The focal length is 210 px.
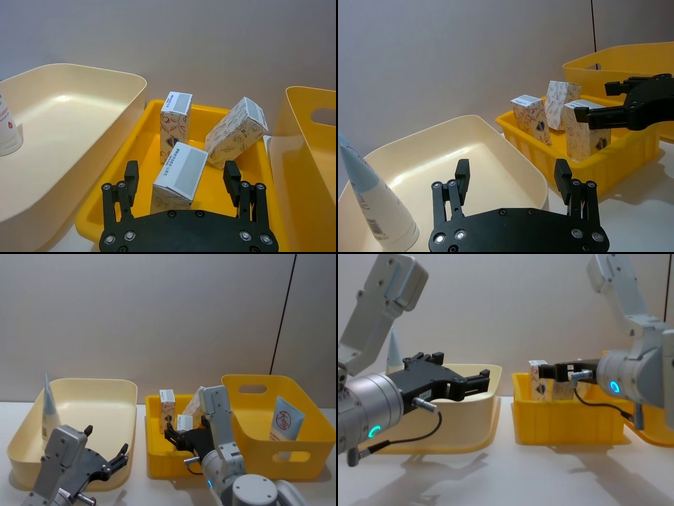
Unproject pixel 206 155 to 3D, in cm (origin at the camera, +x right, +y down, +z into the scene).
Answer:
(3.7, 2.9, 20.3)

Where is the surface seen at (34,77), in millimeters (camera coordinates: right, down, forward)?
(-279, -101, 424)

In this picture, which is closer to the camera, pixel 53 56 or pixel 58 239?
pixel 58 239

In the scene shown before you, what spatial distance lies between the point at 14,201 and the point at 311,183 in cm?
34.6

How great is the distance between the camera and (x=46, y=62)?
0.48m

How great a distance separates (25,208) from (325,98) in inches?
16.25

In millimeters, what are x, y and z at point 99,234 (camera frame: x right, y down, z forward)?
(-57, 88, 167)

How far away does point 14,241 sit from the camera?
7.29 inches

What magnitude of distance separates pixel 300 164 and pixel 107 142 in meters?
0.23

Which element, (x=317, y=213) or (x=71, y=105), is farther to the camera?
(x=71, y=105)

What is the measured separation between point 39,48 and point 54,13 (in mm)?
100

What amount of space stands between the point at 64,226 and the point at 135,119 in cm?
18.8

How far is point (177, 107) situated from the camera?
10.80 inches

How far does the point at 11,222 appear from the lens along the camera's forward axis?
6.68 inches

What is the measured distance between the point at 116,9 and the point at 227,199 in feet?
1.20

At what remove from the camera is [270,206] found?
198 mm

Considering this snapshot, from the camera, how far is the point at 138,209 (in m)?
0.27

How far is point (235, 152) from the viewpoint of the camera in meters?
0.29

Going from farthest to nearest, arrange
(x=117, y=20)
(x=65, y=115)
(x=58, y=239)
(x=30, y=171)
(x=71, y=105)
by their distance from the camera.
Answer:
(x=71, y=105)
(x=65, y=115)
(x=117, y=20)
(x=30, y=171)
(x=58, y=239)

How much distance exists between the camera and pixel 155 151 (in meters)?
0.35

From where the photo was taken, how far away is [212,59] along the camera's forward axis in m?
0.37

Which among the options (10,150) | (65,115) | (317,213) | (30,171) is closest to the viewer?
(317,213)

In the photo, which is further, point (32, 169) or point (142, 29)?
point (142, 29)
